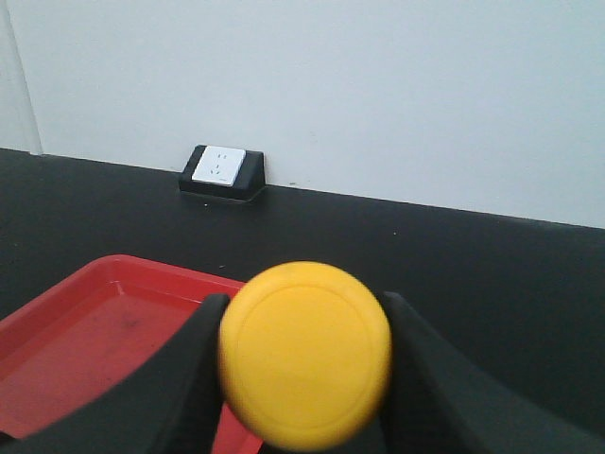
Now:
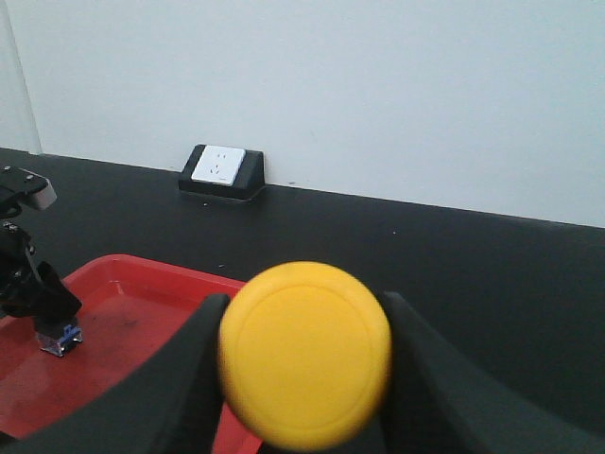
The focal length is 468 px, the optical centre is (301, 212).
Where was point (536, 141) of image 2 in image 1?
[535, 142]
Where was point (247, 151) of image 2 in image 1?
[247, 152]
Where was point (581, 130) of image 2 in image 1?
[580, 131]
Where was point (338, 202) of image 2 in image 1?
[338, 203]
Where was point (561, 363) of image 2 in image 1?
[560, 363]
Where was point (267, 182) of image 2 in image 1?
[267, 182]
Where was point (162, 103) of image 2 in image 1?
[162, 104]
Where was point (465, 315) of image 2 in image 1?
[464, 315]
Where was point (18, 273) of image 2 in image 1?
moved
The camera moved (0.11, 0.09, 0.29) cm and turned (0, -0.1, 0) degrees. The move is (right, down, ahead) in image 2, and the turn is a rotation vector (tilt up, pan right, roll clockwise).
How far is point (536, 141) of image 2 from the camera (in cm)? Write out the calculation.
In image 1: (535, 142)
Lens distortion: small
Without the rotation = (535, 142) rotated by (0, 0.1, 0) degrees = (536, 142)
Disparity in y = 142 - 141 = 1 px, too small to triangulate
Depth by eye ≈ 76.2 cm
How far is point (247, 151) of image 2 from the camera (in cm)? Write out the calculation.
In image 1: (247, 152)
Lens distortion: small
Without the rotation = (247, 152) rotated by (0, 0.1, 0) degrees = (248, 152)
Disparity in x = 248 - 247 = 1 px, too small to triangulate
Depth by eye ≈ 92.4 cm
